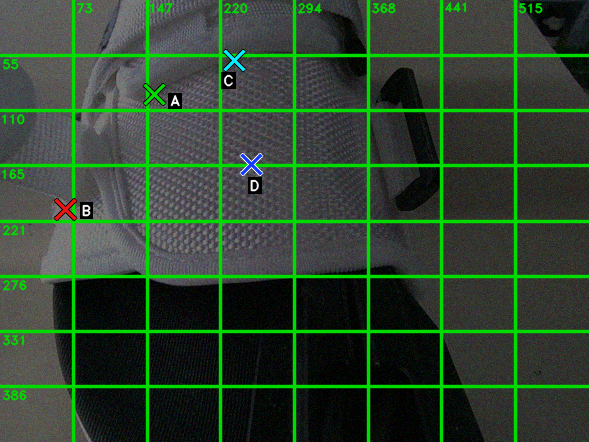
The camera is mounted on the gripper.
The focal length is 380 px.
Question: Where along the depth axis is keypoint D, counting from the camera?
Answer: 0.078 m

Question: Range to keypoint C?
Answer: 0.085 m

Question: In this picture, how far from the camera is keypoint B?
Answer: 0.095 m

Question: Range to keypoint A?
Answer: 0.090 m

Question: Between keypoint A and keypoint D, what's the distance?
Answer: 0.033 m

